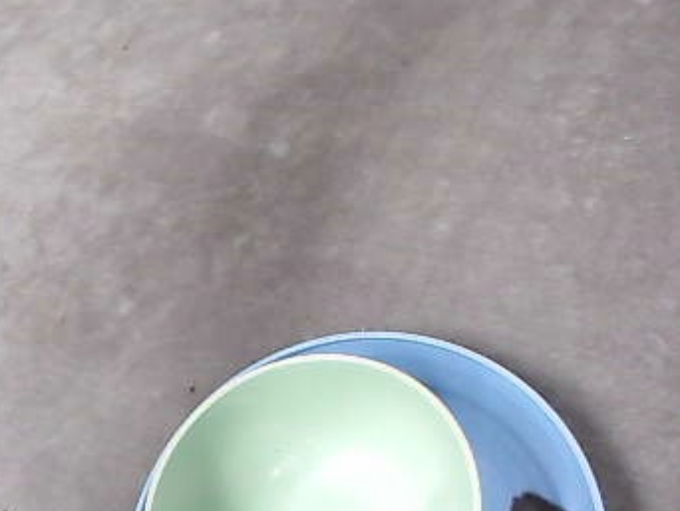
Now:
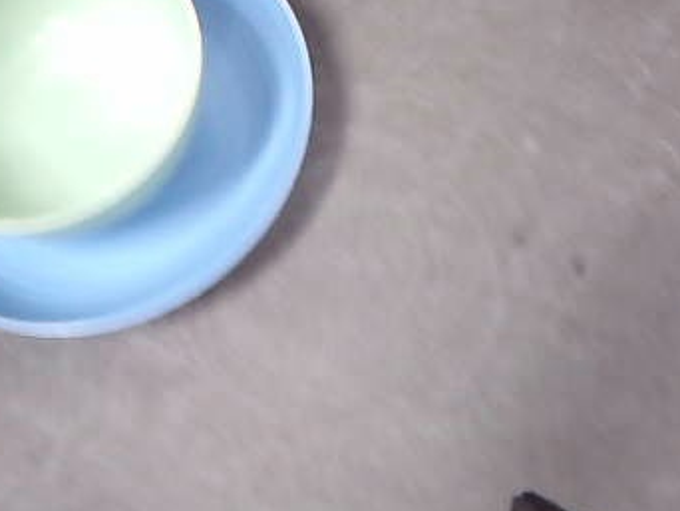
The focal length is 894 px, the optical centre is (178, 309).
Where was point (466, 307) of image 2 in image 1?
out of view
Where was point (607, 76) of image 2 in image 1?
[632, 352]
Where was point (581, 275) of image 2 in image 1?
out of view
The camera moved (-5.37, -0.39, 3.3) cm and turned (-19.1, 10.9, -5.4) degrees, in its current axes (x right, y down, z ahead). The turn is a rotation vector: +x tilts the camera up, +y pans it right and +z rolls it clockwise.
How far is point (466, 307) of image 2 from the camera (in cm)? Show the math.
Same point in image 1: out of view, so can't triangulate
Depth ≈ 35.3 cm
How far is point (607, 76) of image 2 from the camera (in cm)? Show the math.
Same point in image 1: (632, 352)
Lens distortion: small
Corrected for the turn = (632, 352) rotated by (19.1, -10.9, 5.4) degrees = (453, 88)
Disparity in x = 453 - 607 = -154 px
Pixels from centre = 453 - 178 = 275 px
Depth = (focal length × move right - pixels from centre × move ahead) / disparity = (894 × (-5.37) - 275 × 3.3) / (-154) = (-4800.78 - 907.5) / (-154) = -5708.28 / (-154) = 37.1 cm
